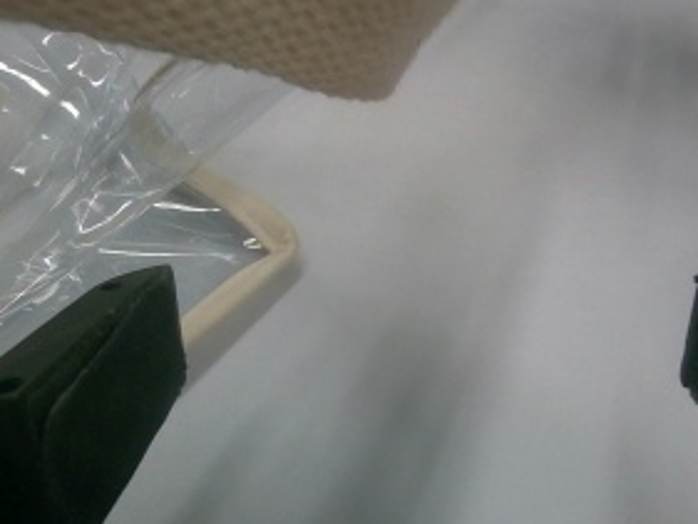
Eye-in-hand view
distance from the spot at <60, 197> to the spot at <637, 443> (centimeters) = 18.8
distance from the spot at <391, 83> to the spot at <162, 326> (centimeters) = 5.0
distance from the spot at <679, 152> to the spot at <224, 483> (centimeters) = 26.9
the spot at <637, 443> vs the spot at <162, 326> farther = spot at <637, 443>
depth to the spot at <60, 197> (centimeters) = 17.0
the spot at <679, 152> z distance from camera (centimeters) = 27.0
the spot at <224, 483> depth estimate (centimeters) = 12.6
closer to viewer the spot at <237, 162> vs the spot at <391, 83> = spot at <391, 83>
